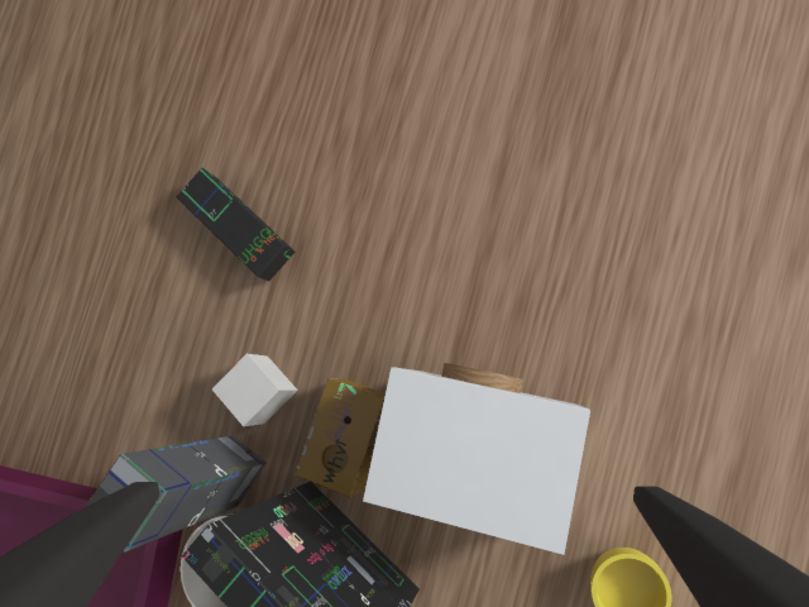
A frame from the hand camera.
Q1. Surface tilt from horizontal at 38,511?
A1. approximately 0°

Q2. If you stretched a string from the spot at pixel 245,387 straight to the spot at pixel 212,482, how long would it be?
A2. approximately 6.6 centimeters

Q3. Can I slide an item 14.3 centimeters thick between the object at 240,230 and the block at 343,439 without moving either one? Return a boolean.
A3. false

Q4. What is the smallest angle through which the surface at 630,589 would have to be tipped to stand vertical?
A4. approximately 90°

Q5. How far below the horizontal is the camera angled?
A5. approximately 76°

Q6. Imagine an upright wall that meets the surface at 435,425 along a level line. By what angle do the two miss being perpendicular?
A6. approximately 0°

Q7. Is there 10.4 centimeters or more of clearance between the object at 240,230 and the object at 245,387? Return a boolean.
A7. false

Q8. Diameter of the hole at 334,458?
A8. approximately 1.7 centimeters

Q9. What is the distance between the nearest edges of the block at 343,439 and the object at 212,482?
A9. approximately 3.2 centimeters

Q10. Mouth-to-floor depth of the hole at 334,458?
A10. approximately 0.6 centimeters

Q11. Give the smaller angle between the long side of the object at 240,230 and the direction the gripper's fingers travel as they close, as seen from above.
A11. approximately 42°

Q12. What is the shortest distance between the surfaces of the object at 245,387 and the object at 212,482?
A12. approximately 2.0 centimeters

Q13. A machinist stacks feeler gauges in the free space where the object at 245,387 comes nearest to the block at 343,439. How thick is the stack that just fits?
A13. approximately 2.8 centimeters

